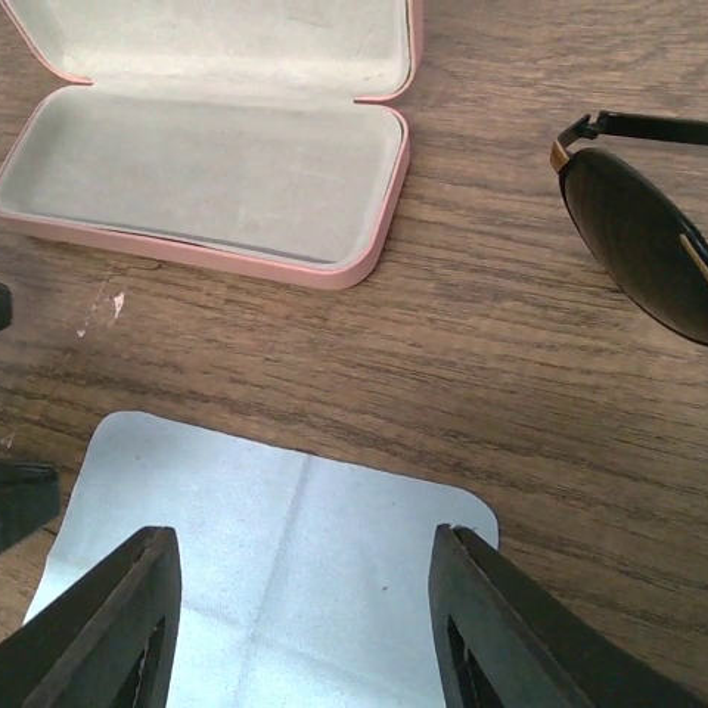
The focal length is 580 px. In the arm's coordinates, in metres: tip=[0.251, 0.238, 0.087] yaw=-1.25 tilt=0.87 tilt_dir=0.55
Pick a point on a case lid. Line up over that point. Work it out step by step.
Case lid: pixel (316, 47)
Spot straight below the gripper: (370, 578)
Offset right in the image ≈ -0.008 m
Offset up in the image ≈ 0.173 m
Image right, in the arm's axes = (cos(yaw), sin(yaw)) = (cos(-1.25), sin(-1.25)) = (0.315, -0.949)
Image up, in the arm's axes = (-sin(yaw), cos(yaw)) = (0.949, 0.315)
Move = offset right * image right + offset up * image up = -0.008 * (0.315, -0.949) + 0.173 * (0.949, 0.315) = (0.162, 0.062) m
New position = tip + move = (0.251, 0.238) + (0.162, 0.062) = (0.413, 0.300) m
Distance to move = sqrt(0.162^2 + 0.062^2) = 0.173 m
Lined up to begin with (within 0.02 m)? 0.173 >= 0.02, so no
